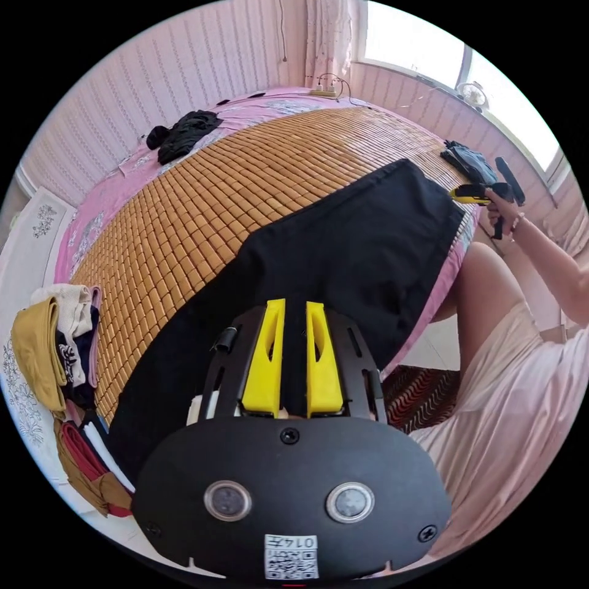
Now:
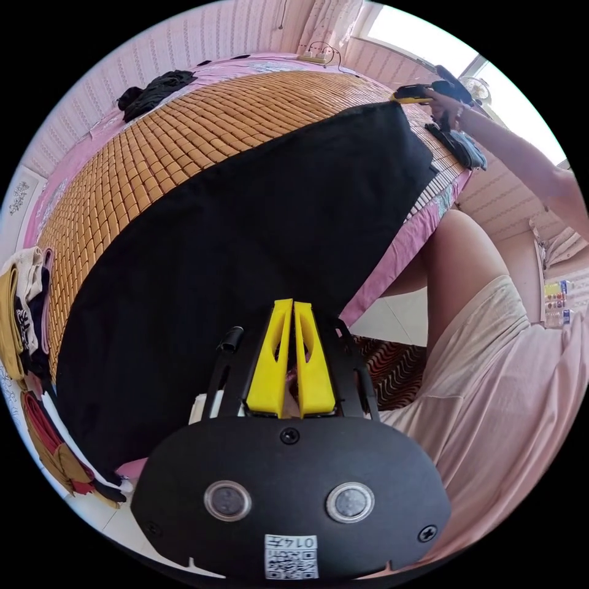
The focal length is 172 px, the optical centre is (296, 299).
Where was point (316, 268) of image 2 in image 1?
[379, 323]
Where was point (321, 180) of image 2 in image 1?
[372, 244]
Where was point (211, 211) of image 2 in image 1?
[290, 278]
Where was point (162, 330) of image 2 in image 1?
hidden
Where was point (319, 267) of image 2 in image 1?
[380, 322]
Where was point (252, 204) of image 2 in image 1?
[323, 271]
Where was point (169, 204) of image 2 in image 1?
[248, 269]
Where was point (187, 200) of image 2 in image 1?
[265, 266]
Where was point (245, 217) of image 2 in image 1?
[320, 283]
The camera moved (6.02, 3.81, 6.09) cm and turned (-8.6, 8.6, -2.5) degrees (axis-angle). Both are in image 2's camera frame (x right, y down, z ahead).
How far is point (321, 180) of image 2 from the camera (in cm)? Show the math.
In image 1: (372, 244)
Lens distortion: too large to triangulate
Depth by eye ≈ 21.0 cm
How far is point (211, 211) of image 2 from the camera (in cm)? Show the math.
In image 1: (290, 278)
Lens distortion: too large to triangulate
Depth by eye ≈ 18.1 cm
